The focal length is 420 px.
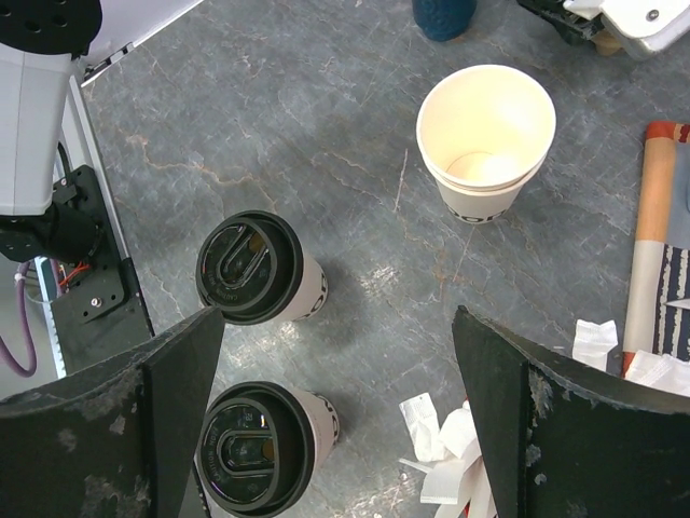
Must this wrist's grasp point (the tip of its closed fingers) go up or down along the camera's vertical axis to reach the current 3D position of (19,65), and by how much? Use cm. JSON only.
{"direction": "up", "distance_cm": 14.1}

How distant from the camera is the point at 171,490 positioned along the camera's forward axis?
0.106m

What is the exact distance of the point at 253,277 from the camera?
12.03 inches

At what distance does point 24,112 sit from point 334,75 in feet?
0.992

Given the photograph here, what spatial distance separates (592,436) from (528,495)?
3.3 cm

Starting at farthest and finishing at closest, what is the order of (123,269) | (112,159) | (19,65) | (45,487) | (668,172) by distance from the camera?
(112,159), (123,269), (668,172), (19,65), (45,487)

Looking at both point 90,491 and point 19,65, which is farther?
point 19,65

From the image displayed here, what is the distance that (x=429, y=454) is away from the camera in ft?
0.574

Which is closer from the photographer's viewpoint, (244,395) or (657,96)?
(244,395)

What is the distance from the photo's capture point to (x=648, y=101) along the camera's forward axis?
37.9 centimetres

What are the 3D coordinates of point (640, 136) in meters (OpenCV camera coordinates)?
(0.267, -0.111, 0.374)

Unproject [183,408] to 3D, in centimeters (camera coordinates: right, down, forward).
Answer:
(-4.4, 4.1, 11.5)

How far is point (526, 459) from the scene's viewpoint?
94 millimetres

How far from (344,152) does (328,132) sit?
0.033 m

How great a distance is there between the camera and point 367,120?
452mm

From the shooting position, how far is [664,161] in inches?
13.83

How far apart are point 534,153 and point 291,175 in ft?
0.849

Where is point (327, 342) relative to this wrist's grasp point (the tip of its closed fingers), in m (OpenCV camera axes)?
(-0.013, 0.059, 0.258)

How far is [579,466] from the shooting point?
7.3 cm

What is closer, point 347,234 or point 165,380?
point 165,380

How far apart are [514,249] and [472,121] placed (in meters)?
0.122

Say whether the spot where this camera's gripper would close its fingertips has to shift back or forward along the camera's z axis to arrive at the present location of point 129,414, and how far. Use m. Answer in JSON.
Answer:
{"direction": "back", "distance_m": 0.063}

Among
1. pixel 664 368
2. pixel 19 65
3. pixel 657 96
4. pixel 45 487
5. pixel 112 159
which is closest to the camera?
pixel 45 487

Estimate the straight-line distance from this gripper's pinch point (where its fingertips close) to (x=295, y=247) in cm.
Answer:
16.9

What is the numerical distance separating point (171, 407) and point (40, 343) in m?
0.506

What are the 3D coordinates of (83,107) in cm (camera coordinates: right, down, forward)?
(-35.8, -21.0, 57.5)

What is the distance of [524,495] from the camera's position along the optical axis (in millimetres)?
95
